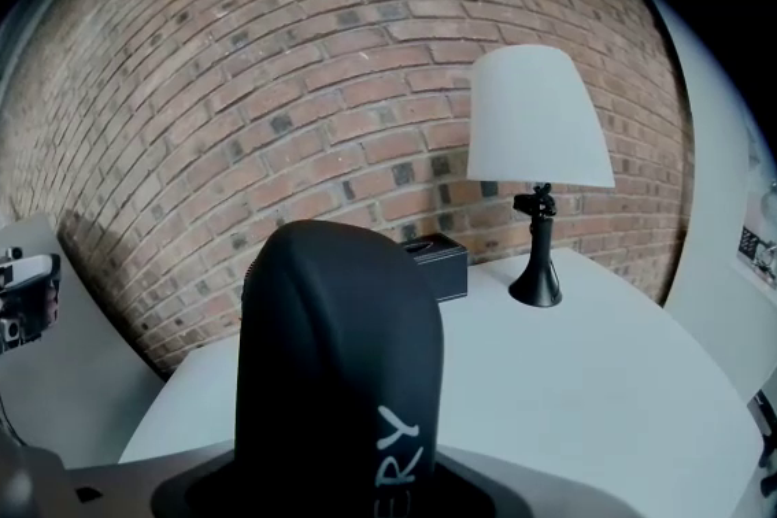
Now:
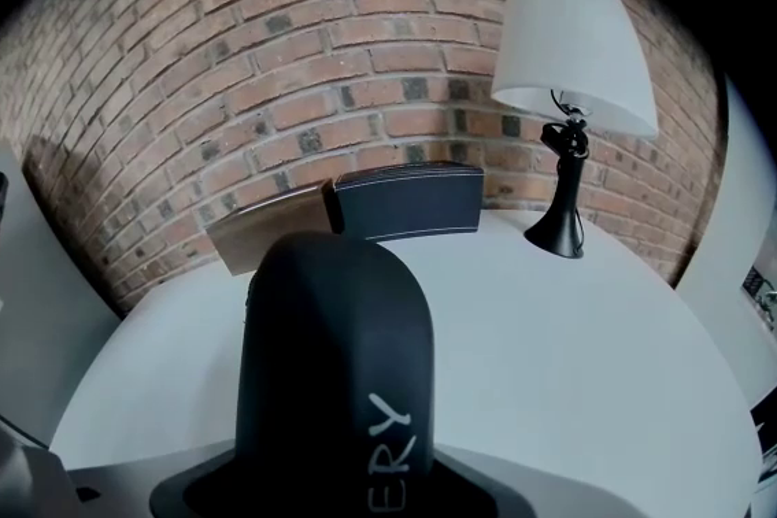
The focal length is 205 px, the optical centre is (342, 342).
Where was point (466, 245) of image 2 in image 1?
[458, 311]
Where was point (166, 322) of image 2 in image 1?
[216, 389]
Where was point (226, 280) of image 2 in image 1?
hidden
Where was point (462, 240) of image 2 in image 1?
[455, 306]
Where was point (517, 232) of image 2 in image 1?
[502, 287]
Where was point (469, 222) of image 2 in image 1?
[459, 289]
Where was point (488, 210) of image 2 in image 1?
[478, 265]
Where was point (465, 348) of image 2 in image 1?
[456, 407]
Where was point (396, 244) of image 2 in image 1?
hidden
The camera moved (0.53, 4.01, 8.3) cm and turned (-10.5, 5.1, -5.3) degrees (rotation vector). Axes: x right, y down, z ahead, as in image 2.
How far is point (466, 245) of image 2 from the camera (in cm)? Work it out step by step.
Match in image 1: (458, 311)
Lens distortion: too large to triangulate
Estimated depth ≈ 25.1 cm
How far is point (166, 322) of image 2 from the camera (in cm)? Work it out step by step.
Match in image 1: (216, 389)
Lens distortion: too large to triangulate
Estimated depth ≈ 32.1 cm
